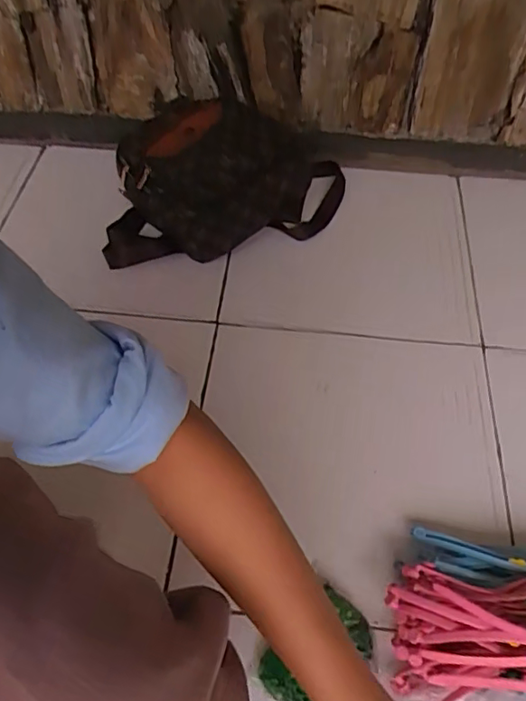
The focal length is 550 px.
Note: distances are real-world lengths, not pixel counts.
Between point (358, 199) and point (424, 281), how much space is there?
0.216 meters

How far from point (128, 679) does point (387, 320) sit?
2.262 ft

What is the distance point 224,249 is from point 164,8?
0.378m

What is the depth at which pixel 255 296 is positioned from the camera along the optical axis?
0.924 meters

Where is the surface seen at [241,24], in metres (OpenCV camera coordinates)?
(-0.033, -0.500, 0.850)

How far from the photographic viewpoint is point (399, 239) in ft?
3.127

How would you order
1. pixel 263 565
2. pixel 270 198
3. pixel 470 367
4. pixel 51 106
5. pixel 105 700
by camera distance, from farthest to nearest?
pixel 51 106
pixel 270 198
pixel 470 367
pixel 263 565
pixel 105 700

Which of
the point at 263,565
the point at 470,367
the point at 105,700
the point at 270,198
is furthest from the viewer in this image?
the point at 270,198

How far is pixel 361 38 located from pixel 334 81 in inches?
3.36

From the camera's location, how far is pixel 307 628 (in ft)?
0.943

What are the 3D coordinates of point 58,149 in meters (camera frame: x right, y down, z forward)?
(-0.378, -0.371, 1.022)

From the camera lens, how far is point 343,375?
82.1 centimetres

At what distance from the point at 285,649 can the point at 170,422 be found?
0.131 meters

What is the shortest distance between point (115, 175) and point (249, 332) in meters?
0.428

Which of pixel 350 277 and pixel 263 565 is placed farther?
pixel 350 277

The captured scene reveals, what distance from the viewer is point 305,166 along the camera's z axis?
879 millimetres

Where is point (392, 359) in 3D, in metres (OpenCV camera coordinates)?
(0.190, 0.013, 0.812)

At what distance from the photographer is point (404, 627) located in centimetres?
55.4

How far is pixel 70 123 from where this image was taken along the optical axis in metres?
0.996

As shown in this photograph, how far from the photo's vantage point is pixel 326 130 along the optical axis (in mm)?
983

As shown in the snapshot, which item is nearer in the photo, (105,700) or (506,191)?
(105,700)

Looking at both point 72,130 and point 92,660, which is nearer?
point 92,660

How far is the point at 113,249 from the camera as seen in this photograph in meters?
0.850
